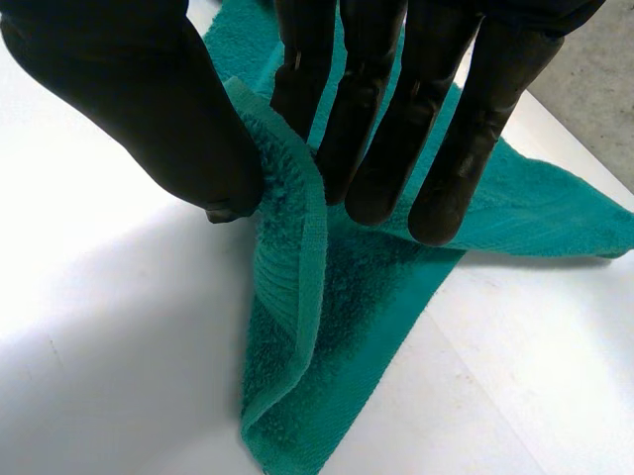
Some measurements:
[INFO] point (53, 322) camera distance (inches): 5.1
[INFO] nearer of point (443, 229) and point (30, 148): point (443, 229)
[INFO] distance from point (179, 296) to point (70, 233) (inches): 1.9
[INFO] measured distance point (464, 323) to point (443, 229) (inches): 4.8
